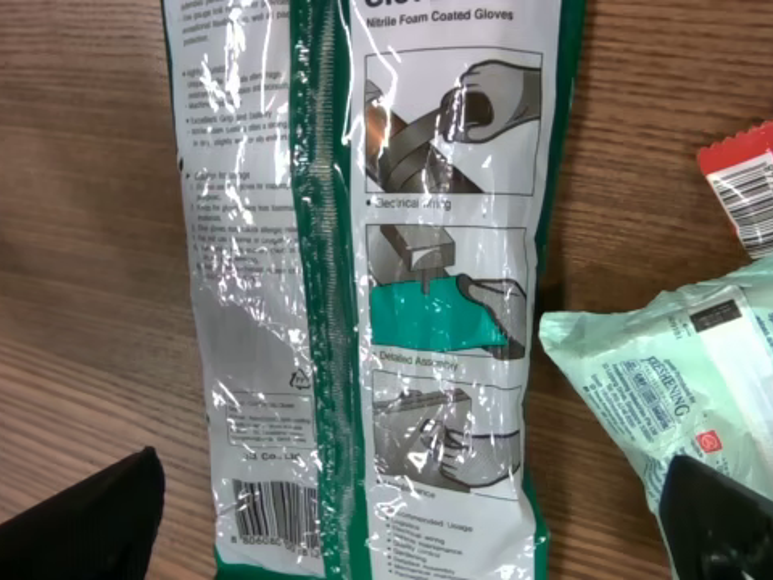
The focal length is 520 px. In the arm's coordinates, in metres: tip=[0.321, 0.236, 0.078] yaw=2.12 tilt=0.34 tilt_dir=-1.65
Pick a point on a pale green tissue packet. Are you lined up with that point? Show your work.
Pale green tissue packet: pixel (736, 377)
Going straight down, the gripper lands at: (473, 357)
Gap right in the image ≈ 0.066 m
Gap up in the image ≈ 0.005 m (as if seen from straight overhead; perspective puts the point's pixel below the landing spot)
Image right, in the arm's axes = (cos(yaw), sin(yaw)) = (cos(2.12), sin(2.12)) = (-0.522, 0.853)
Image up, in the arm's axes = (-sin(yaw), cos(yaw)) = (-0.853, -0.522)
Move = gap right × image right + gap up × image up = 0.066 × (-0.522, 0.853) + 0.005 × (-0.853, -0.522) = (-0.039, 0.054) m
Target = tip + move = (0.321, 0.236) + (-0.039, 0.054) = (0.282, 0.290) m
Length of the move = √((-0.039)² + 0.054²) = 0.067 m
Lined up (within 0.02 m)? 0.067 ≥ 0.02, so no
